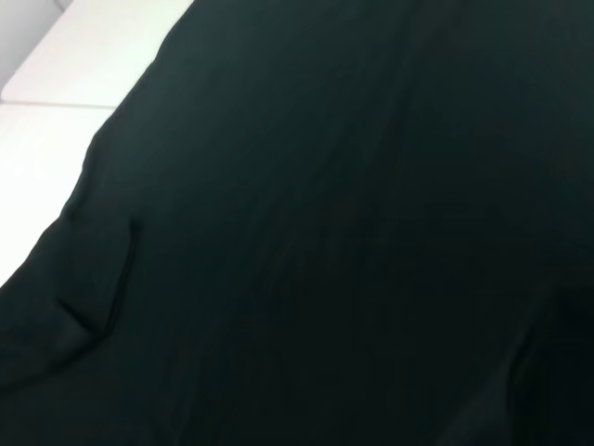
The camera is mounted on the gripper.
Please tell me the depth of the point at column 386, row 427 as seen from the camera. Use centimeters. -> roughly 27.5cm
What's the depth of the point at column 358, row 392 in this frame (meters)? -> roughly 0.291m
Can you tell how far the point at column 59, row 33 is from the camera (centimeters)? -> roughly 73.7cm
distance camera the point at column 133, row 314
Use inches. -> roughly 15.4in
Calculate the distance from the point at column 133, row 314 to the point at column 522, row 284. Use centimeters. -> roughly 25.3cm
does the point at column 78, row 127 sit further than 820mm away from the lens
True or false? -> false
